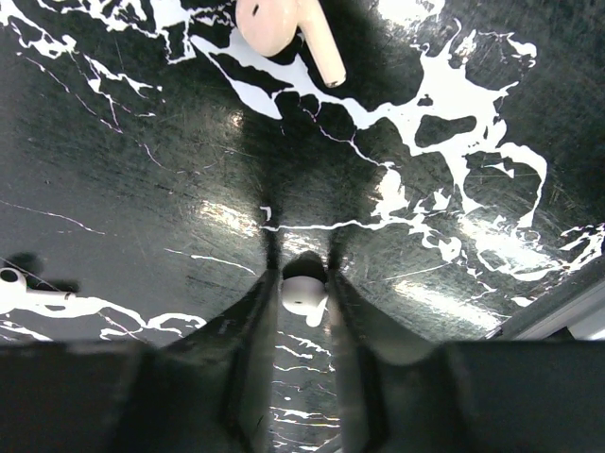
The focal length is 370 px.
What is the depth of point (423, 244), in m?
0.139
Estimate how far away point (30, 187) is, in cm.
12.4
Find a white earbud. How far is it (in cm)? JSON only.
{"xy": [303, 293], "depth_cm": 14.5}
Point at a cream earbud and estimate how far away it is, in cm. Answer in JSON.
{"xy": [267, 23], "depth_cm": 8.2}
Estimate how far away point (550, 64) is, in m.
0.098
